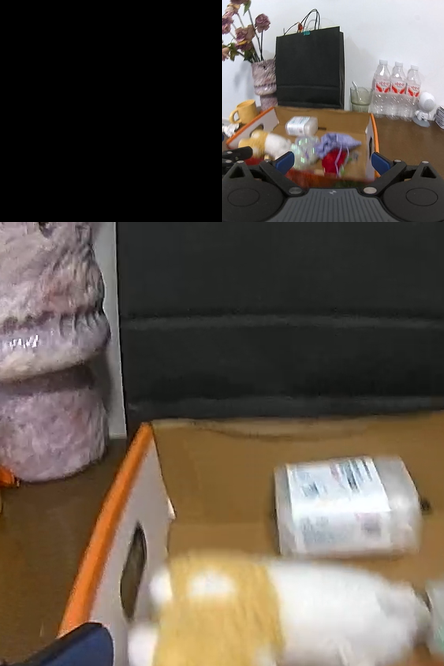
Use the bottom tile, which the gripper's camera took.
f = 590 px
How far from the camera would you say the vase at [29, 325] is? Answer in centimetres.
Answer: Roughly 39.2 centimetres from the viewpoint.
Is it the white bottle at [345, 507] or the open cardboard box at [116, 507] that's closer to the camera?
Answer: Going with the open cardboard box.
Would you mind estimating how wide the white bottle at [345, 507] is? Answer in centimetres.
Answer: About 8.4 centimetres.
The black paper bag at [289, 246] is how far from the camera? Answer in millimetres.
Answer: The depth is 394 millimetres.
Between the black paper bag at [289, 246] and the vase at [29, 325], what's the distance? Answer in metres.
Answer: roughly 0.199 metres
